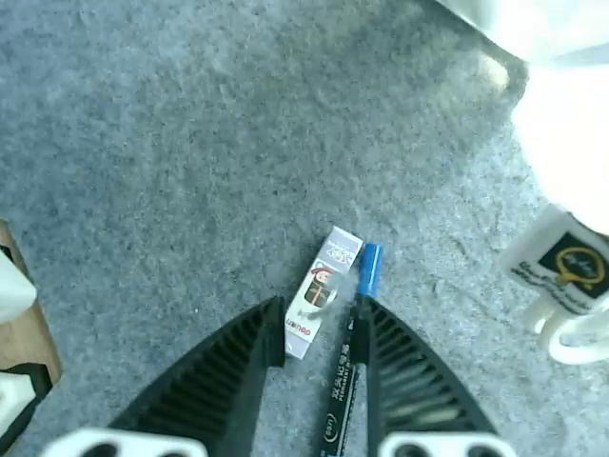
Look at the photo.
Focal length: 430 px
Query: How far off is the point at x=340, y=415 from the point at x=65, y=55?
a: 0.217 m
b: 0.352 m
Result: a
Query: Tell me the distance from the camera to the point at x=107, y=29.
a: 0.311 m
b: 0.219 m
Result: b
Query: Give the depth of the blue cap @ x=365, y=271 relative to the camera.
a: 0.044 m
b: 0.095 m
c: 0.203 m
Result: c
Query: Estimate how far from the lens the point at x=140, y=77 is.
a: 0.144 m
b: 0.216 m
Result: b
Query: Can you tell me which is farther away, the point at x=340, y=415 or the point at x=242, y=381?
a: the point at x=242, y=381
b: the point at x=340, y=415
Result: b
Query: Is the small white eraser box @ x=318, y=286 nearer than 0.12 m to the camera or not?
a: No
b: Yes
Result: a
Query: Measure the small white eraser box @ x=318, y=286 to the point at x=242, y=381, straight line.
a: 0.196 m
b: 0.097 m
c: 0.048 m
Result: b
